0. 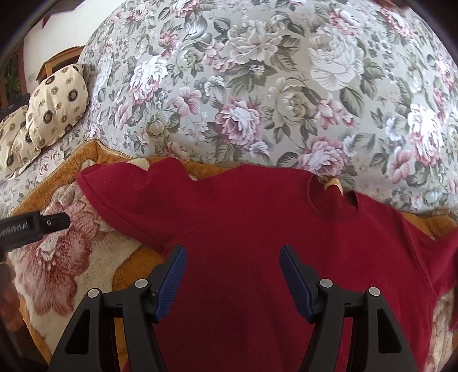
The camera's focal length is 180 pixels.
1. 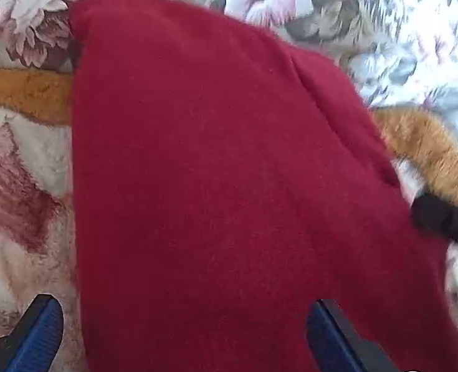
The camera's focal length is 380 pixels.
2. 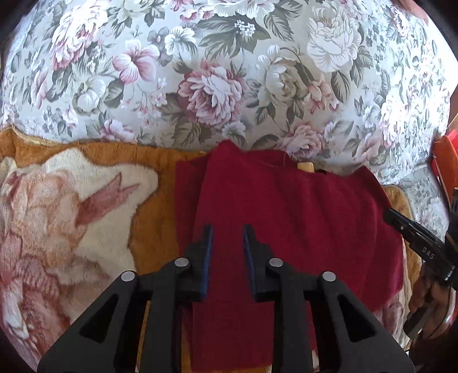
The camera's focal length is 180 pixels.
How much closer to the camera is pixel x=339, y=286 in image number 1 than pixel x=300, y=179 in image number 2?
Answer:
3.0 in
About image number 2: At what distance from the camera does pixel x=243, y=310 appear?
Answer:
5.0 in
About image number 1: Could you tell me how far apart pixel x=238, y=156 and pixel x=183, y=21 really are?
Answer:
3.7 in
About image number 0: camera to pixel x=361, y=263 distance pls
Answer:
6.2 in
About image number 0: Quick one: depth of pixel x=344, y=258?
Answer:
6.5 in
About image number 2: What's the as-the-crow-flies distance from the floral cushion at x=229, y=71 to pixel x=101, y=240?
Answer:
9.5 in
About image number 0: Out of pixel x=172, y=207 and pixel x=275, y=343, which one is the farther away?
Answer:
Pixel x=172, y=207
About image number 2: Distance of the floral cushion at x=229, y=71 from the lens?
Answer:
7.1 in
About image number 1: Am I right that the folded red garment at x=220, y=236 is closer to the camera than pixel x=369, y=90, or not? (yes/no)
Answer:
Yes
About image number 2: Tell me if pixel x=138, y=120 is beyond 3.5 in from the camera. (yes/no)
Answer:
Yes
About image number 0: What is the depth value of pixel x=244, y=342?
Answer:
4.5 in
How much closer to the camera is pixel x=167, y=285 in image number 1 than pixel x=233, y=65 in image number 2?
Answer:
2.2 in
